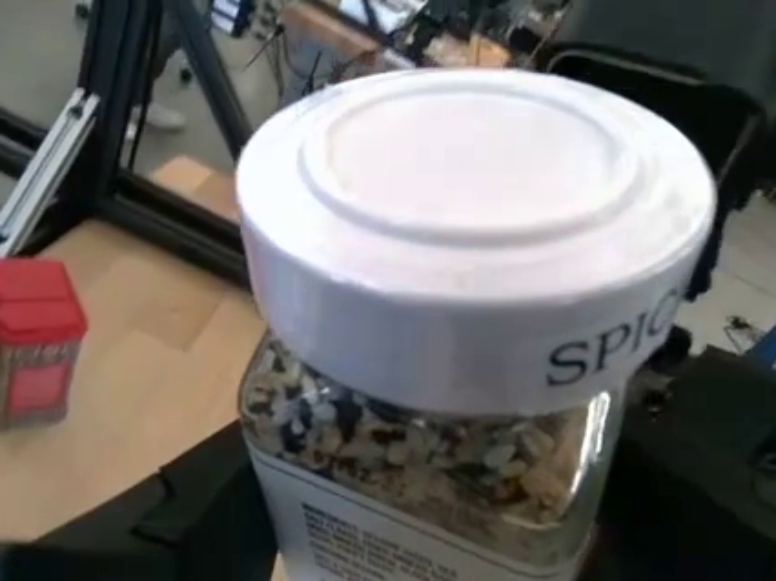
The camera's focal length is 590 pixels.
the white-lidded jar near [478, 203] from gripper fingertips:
6.2 centimeters
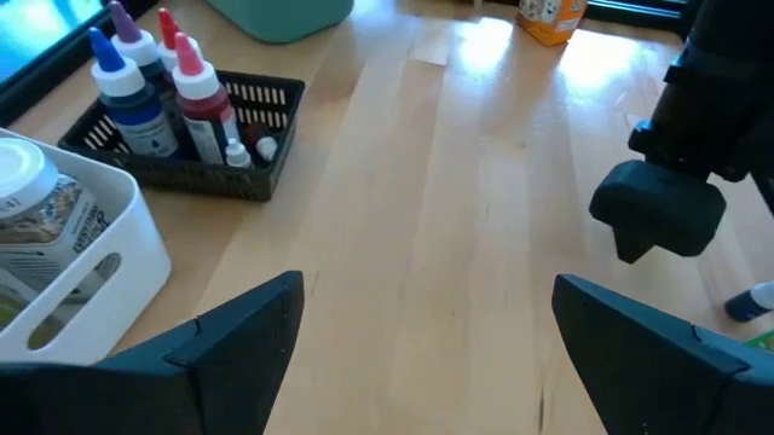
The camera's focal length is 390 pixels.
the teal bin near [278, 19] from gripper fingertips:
43.1 centimeters
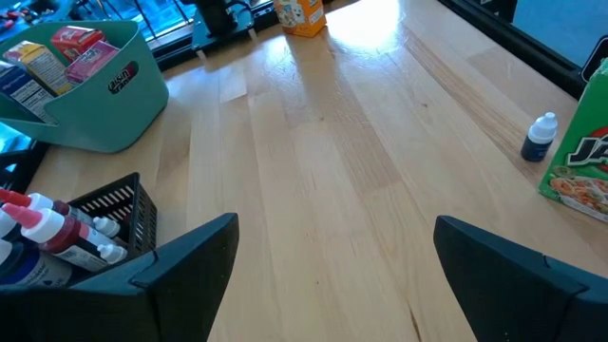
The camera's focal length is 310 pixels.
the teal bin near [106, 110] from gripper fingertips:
43.2 centimeters
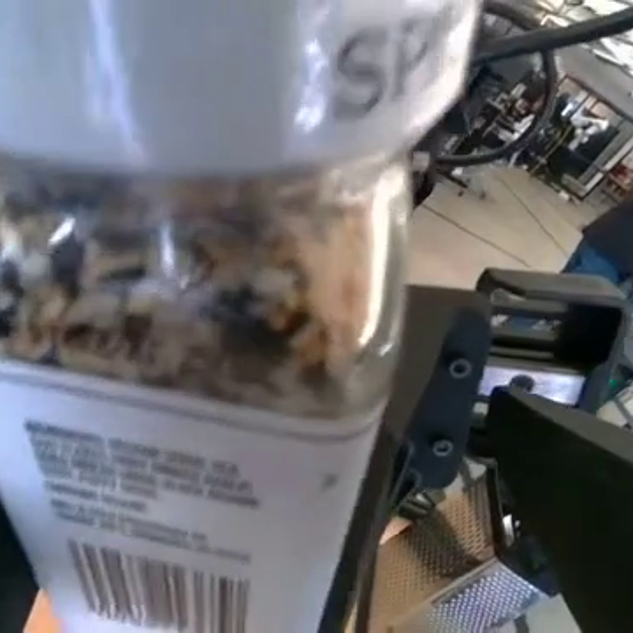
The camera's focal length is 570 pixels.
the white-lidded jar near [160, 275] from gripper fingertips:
6.7 centimeters
